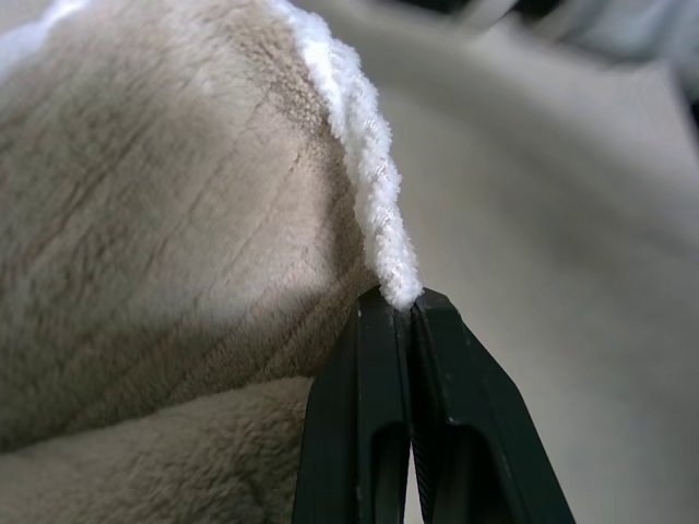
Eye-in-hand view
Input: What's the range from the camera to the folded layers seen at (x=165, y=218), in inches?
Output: 3.3 in
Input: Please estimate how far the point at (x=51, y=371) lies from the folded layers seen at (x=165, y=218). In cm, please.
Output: 3.4 cm
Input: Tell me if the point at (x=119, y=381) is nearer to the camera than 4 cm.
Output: no
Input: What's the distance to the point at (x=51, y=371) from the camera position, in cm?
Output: 7.5 cm
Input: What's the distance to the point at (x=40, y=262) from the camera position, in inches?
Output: 2.9 in
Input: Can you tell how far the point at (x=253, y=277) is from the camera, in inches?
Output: 3.5 in
